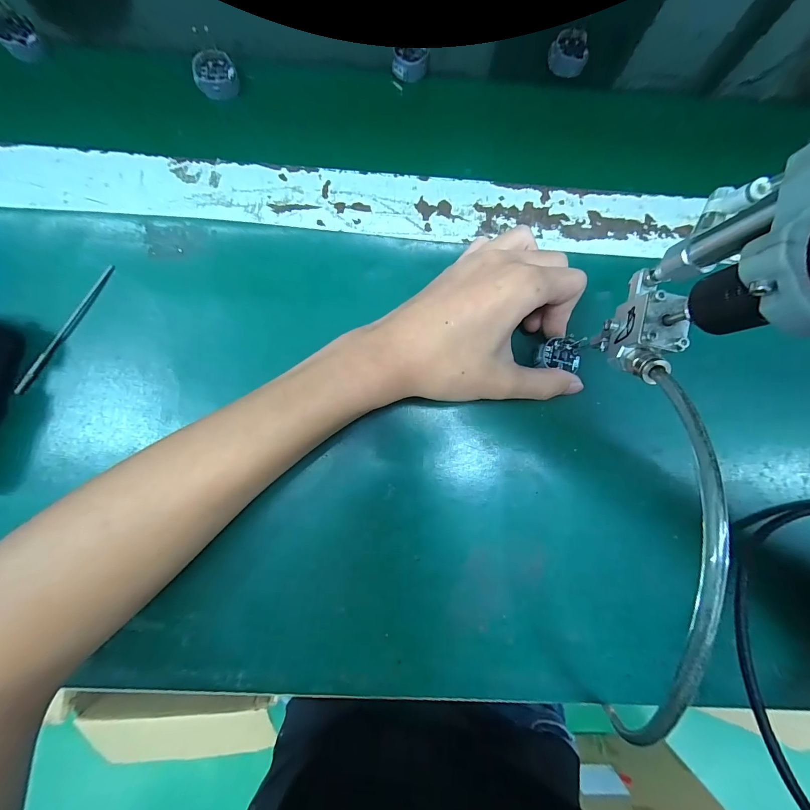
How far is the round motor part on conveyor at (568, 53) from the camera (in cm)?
26.2
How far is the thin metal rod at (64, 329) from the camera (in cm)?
22.1
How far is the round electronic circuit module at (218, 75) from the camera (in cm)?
25.2
